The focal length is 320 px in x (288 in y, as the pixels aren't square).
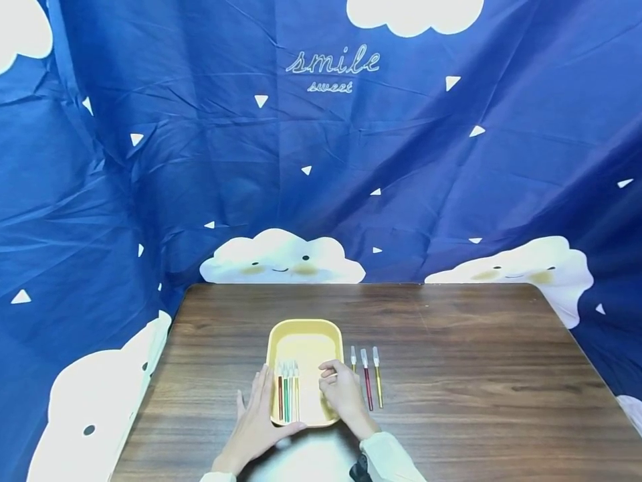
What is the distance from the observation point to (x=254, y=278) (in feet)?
3.045

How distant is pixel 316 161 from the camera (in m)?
0.648

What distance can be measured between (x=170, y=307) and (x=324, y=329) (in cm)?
42.6

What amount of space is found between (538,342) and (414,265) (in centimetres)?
35.9

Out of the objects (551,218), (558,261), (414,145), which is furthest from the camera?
(558,261)

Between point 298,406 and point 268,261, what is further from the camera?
point 268,261

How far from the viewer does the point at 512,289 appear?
924 mm

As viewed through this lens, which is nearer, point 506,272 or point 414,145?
point 414,145

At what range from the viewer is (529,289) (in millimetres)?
924

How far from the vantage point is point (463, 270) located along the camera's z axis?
0.875 m

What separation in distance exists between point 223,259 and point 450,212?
1.921 feet

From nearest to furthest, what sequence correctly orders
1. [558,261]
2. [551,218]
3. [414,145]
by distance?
[414,145], [551,218], [558,261]

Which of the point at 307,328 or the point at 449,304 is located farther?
the point at 449,304

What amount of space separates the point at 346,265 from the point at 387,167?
0.356 meters

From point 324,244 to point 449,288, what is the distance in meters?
0.417

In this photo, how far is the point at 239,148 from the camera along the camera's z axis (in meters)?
0.631

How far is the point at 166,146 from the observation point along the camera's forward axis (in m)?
0.601

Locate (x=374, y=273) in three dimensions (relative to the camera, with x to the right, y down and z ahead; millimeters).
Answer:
(152, 104, 918)

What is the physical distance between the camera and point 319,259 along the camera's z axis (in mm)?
875

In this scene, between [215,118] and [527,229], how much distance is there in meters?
0.683

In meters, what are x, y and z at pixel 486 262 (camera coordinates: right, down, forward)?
(0.435, 0.063, 0.857)

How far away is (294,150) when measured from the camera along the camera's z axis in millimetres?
635

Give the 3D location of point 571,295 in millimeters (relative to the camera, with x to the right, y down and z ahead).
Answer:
(620, 150, 814)
